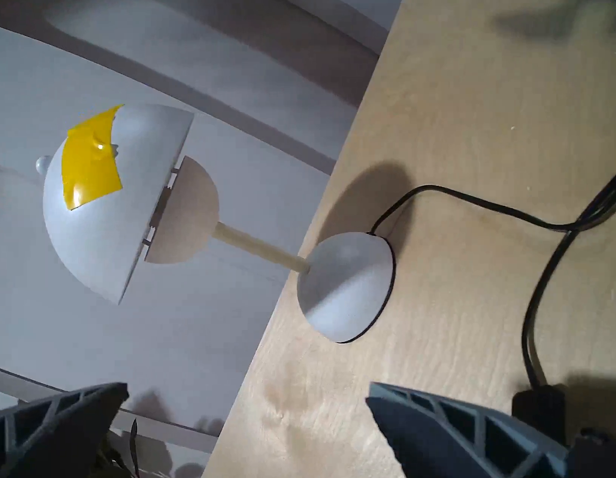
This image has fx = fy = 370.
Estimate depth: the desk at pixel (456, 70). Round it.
Approx. 0.4 m.
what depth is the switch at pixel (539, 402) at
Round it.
Approx. 0.2 m.
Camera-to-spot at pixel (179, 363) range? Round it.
Approx. 1.6 m.
